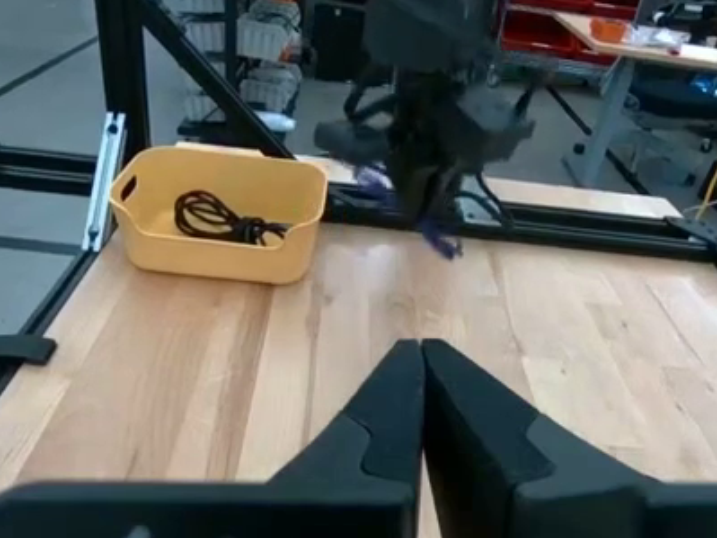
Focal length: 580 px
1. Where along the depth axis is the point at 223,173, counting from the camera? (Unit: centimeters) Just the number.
61.6
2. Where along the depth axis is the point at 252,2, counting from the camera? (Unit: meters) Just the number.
2.494
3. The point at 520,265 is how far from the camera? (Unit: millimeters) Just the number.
652
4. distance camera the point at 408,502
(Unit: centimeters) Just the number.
3.9
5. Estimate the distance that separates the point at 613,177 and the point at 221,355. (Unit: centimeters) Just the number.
286.9
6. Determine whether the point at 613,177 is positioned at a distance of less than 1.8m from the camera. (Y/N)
N
